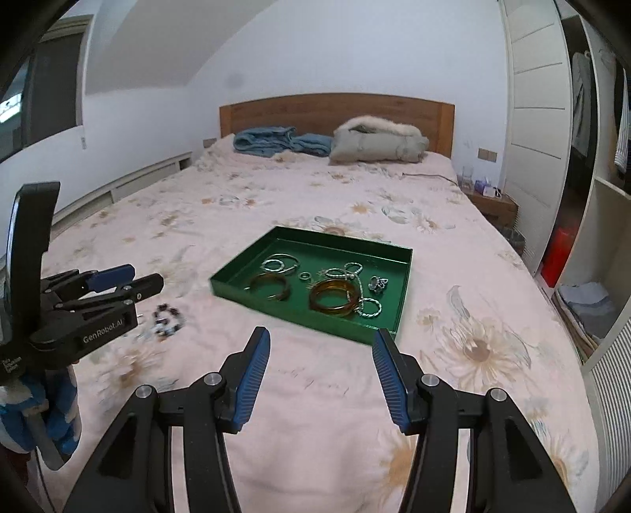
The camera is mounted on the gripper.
> distance from camera to point [375, 102], in feet? Round it.
5
> What's the camera depth reading for point [331, 159], in feet? Round it.
4
> how far is it point [331, 159] to point [340, 355]
Answer in feet. Round it.
4
> How much distance separates the camera from point [262, 144], in feet? Round it.
5
> Compute the depth of point [507, 316] in camera coordinates. Answer in feet. Round it.
1
> Between point [323, 88] and point [501, 293], which is further from where the shot was taken?
point [323, 88]
> Is point [340, 355] more distant from the camera than 0.52 feet?
yes
